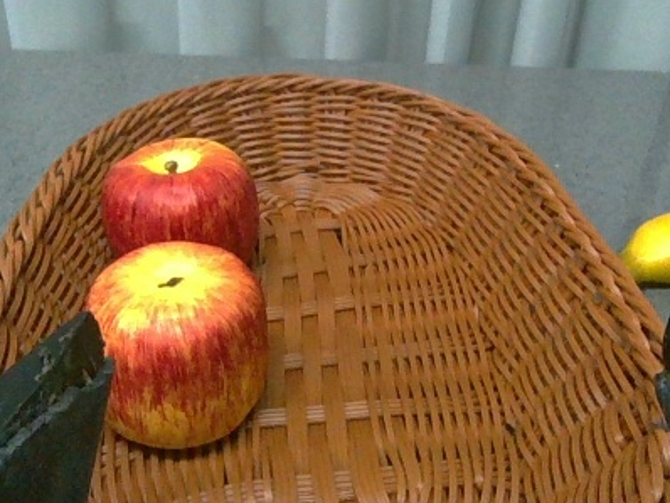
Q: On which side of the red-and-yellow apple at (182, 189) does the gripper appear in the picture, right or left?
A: right
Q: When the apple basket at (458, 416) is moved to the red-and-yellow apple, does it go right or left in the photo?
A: left
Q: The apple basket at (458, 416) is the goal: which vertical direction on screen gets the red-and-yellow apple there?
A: down
